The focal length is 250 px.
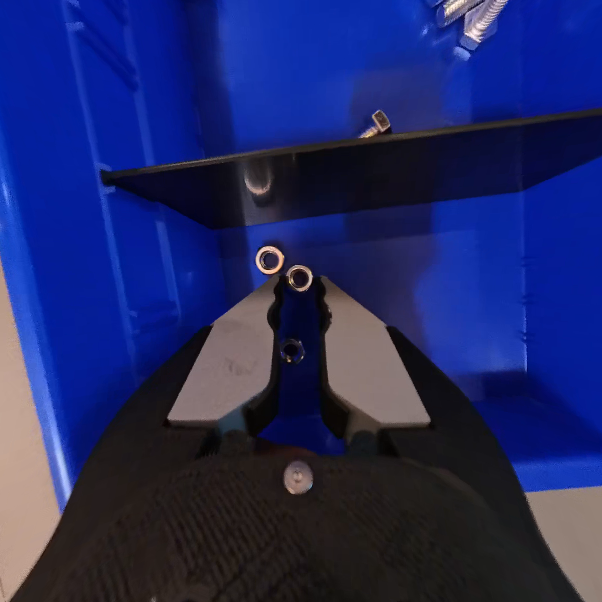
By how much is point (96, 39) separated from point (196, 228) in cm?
7.0

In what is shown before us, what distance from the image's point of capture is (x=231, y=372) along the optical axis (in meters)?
0.08

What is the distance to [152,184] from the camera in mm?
85

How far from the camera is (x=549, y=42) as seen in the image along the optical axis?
124mm

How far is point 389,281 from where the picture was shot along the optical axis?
15.7 centimetres

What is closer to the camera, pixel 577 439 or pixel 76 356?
pixel 76 356

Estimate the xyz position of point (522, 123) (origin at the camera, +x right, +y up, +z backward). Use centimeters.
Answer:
(6.6, 5.3, -7.5)

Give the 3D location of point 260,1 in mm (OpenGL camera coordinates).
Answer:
(-22, 166, -140)

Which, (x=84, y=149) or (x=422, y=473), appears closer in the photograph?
(x=422, y=473)

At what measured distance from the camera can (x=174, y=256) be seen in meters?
0.11

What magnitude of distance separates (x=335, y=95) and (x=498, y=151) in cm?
9.8

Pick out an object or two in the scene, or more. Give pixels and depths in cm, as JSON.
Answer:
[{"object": "black divider", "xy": [358, 176], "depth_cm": 10.0}, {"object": "silver nut", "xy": [299, 277], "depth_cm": 15.5}, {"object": "blue bin", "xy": [136, 195], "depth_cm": 9.2}]

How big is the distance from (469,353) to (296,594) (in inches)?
6.43

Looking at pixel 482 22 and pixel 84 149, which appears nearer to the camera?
pixel 84 149

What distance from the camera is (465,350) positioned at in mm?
160

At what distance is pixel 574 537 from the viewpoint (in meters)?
0.17

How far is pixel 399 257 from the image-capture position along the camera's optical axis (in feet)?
0.51

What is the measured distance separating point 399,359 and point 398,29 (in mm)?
182
